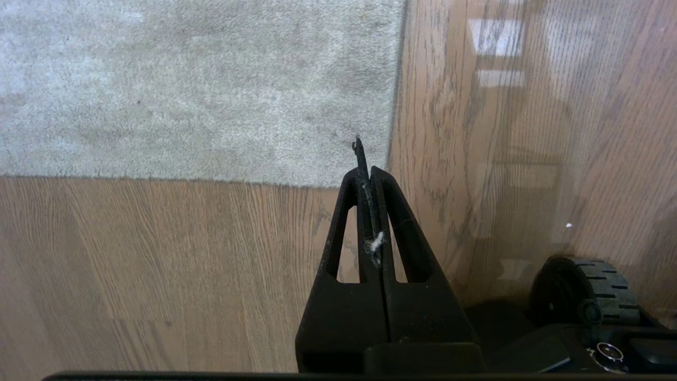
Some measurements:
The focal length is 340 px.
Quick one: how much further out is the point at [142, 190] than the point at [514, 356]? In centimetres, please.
15.5 centimetres.
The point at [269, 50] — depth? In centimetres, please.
42.1 centimetres.
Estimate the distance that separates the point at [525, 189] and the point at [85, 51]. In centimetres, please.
62.6 centimetres.
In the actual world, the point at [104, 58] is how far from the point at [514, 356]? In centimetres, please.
60.7 centimetres.
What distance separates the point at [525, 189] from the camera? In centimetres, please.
49.6 centimetres.
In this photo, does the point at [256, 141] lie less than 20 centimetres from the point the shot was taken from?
No.
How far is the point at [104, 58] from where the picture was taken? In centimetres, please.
43.6 centimetres.
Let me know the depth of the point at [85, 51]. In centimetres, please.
43.4 centimetres.
